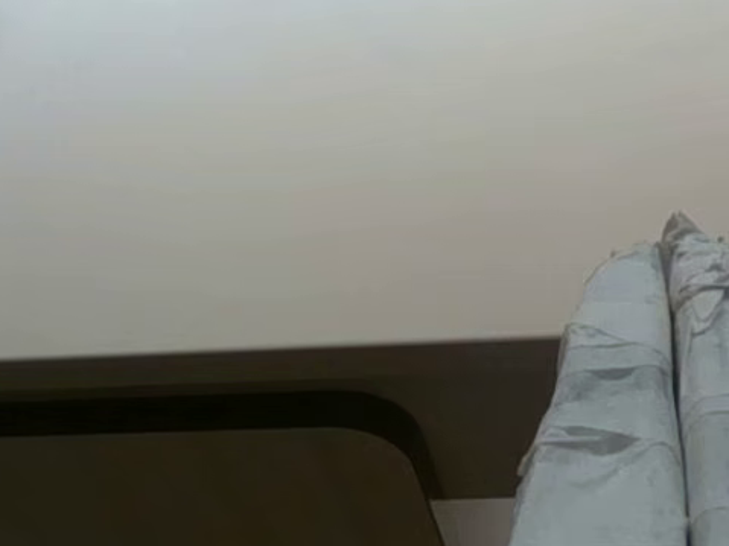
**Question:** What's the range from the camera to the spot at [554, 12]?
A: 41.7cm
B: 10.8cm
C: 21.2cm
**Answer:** A

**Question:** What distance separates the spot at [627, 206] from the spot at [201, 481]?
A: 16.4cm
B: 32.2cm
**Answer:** A

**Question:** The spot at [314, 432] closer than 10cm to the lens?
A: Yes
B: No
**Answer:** B

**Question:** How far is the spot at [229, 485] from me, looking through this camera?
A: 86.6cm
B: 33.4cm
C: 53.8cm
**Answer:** B

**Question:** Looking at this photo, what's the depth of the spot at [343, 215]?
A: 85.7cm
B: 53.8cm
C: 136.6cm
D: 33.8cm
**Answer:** D

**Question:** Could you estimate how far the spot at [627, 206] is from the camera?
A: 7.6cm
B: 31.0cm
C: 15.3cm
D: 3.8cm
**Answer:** B

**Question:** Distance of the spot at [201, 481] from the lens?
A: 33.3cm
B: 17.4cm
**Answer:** A

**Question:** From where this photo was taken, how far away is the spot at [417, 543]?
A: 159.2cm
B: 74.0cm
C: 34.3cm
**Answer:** C

